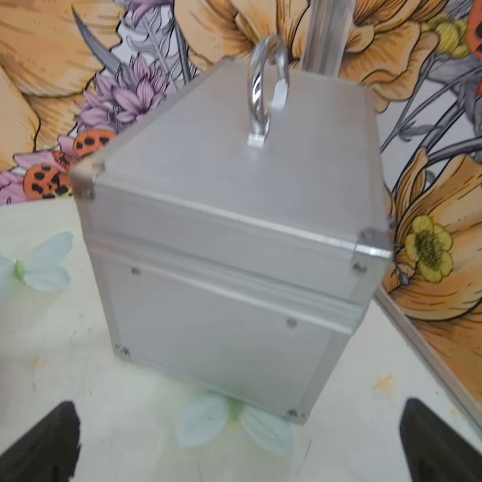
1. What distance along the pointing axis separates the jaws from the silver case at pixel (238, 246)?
0.072 metres
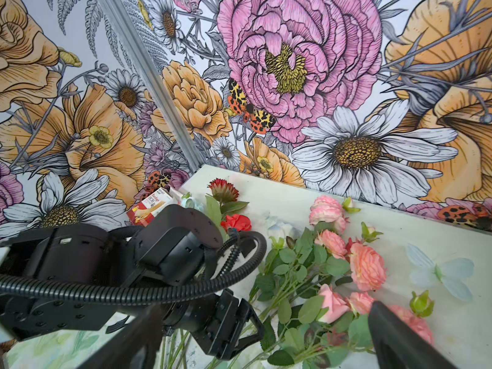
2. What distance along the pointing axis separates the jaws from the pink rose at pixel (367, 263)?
0.203 metres
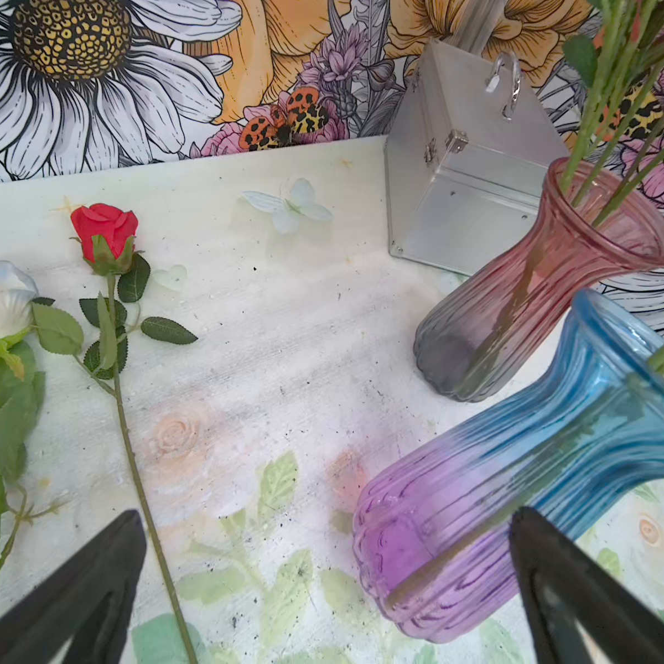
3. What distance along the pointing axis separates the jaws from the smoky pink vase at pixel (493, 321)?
0.239 metres
